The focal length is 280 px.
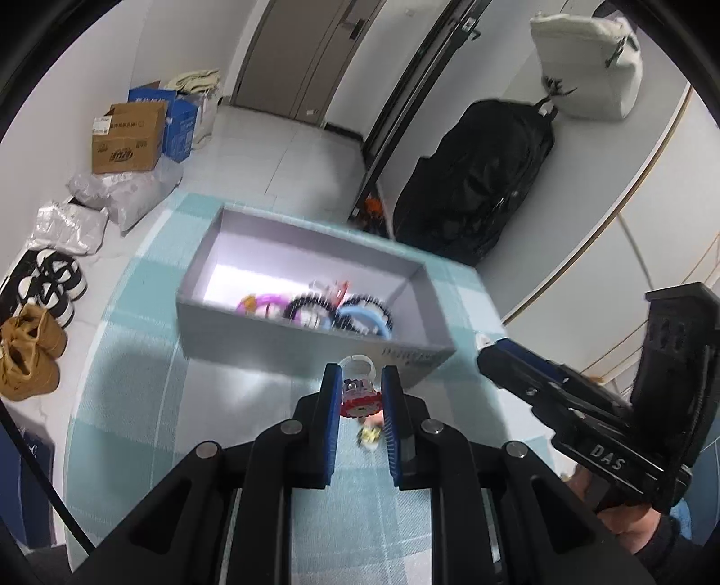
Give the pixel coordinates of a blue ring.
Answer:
(364, 317)

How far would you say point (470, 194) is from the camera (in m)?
0.458

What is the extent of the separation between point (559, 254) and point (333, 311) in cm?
43.0

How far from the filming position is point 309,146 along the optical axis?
1.606 m

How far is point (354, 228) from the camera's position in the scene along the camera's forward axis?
112.7 centimetres

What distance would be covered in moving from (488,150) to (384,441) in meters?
0.495

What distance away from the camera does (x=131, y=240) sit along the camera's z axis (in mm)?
630

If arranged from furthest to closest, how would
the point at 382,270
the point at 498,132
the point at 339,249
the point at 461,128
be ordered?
the point at 461,128
the point at 498,132
the point at 382,270
the point at 339,249

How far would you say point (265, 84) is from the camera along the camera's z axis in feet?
5.325

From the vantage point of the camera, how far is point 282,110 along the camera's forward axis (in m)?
1.836

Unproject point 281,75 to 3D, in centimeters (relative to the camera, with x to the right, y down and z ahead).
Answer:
(-63.1, -186.6, 158.4)

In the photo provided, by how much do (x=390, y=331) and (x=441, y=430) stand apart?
0.591 feet

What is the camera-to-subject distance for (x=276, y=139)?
1503 millimetres

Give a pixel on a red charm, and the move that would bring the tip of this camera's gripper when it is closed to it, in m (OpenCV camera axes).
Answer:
(357, 396), offset (-0.001, 0.003, -0.017)

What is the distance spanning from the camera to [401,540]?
13.6cm

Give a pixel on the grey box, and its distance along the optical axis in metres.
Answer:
[306,341], 0.153 metres

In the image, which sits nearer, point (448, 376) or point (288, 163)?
point (448, 376)

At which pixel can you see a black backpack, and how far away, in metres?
[476, 193], 0.452 metres

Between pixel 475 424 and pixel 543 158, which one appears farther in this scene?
pixel 543 158

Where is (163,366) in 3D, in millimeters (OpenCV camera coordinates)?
(-129, 39, 146)

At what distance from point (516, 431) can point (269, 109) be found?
255.7 centimetres
